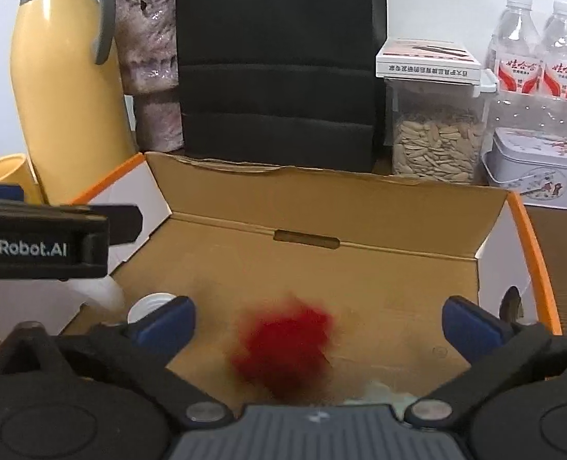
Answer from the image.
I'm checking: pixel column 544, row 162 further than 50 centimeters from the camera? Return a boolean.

False

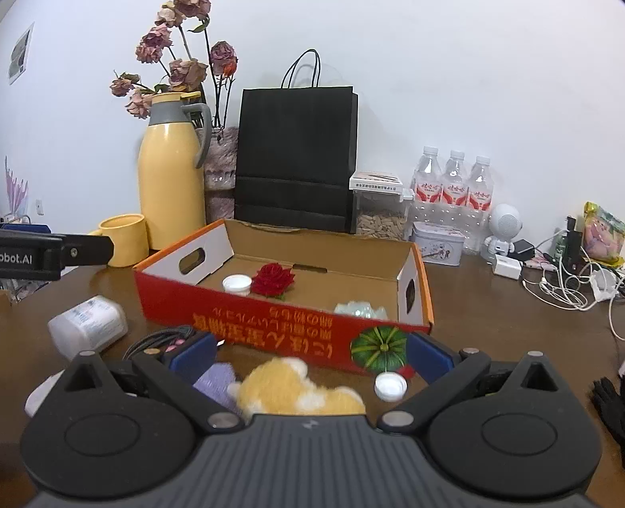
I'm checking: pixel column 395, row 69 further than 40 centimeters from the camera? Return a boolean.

True

